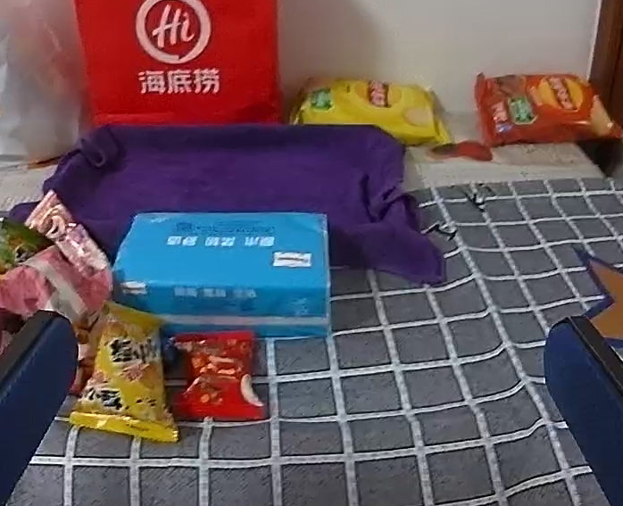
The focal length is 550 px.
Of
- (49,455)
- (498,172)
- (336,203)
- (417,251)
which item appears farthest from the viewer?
(498,172)

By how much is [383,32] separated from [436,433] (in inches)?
20.60

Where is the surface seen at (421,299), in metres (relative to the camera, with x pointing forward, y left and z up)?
(0.431, -0.087, -0.038)

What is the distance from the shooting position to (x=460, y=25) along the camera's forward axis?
0.664 m

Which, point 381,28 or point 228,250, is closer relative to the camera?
point 228,250

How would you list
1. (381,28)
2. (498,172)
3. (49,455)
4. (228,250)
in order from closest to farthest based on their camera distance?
1. (49,455)
2. (228,250)
3. (498,172)
4. (381,28)

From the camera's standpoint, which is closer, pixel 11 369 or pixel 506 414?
pixel 11 369

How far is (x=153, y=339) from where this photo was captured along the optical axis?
342 millimetres

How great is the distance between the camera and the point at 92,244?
1.393ft

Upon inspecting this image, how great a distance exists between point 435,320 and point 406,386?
68 mm

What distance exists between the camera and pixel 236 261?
0.381 m

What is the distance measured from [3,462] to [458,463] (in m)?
0.284

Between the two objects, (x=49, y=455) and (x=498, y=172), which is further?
(x=498, y=172)

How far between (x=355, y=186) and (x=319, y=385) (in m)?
0.241

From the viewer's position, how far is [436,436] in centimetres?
32.5

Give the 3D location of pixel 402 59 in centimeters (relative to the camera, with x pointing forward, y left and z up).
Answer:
(69.2, -12.1, 25.4)

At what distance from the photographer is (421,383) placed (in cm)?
36.6

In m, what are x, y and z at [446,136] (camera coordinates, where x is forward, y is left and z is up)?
(0.634, -0.162, 0.137)

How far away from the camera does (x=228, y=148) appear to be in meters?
0.616

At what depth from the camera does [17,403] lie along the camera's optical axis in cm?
8.4

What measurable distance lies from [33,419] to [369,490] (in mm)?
250

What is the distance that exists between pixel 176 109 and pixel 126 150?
0.079 meters

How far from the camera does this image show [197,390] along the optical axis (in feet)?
1.123
